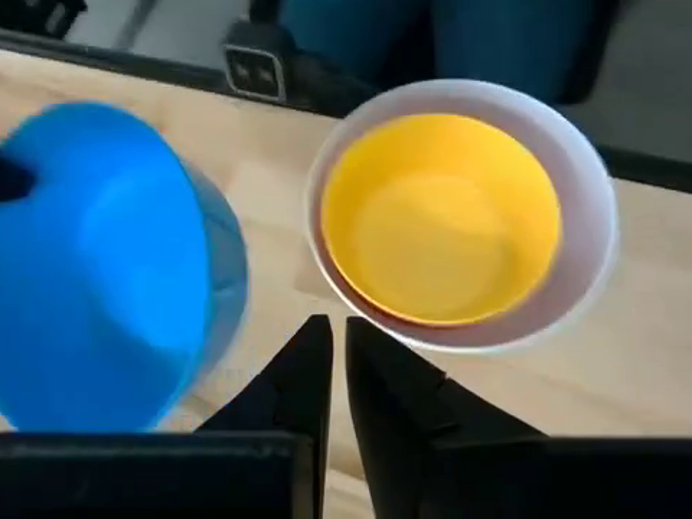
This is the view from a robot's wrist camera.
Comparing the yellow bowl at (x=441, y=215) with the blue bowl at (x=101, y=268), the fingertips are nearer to the blue bowl.
